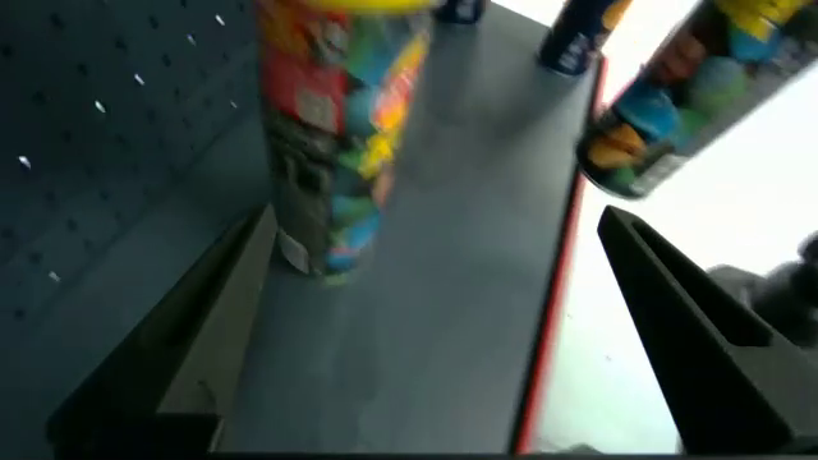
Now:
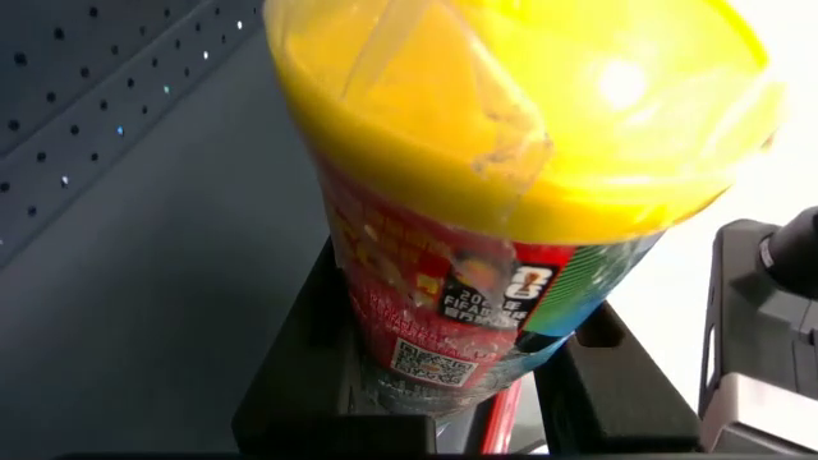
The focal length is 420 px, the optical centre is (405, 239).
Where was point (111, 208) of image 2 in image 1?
[162, 242]
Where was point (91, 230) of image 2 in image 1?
[143, 264]
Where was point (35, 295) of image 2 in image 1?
[93, 329]
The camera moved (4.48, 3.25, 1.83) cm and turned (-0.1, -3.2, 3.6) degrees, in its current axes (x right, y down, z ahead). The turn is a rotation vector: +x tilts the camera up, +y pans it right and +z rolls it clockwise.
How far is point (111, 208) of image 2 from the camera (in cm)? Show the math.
In image 1: (162, 242)
Lens distortion: small
With the camera's turn undone = (162, 242) rotated by (0.1, 3.2, -3.6) degrees = (193, 255)
Shift in x = 193 - 111 = 82 px
Pixels from centre = 193 - 405 = -212 px
Depth = (focal length * move right - pixels from centre * move ahead) / shift = (420 * 4.48 - (-212) * 1.83) / 82 = (1881.6 - (-387.96)) / 82 = 2269.56 / 82 = 27.7 cm
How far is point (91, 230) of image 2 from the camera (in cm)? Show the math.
In image 1: (143, 264)
Lens distortion: small
With the camera's turn undone = (143, 264) rotated by (0.1, 3.2, -3.6) degrees = (177, 278)
Shift in x = 177 - 91 = 86 px
Pixels from centre = 177 - 405 = -228 px
Depth = (focal length * move right - pixels from centre * move ahead) / shift = (420 * 4.48 - (-228) * 1.83) / 86 = (1881.6 - (-417.24)) / 86 = 2298.84 / 86 = 26.7 cm
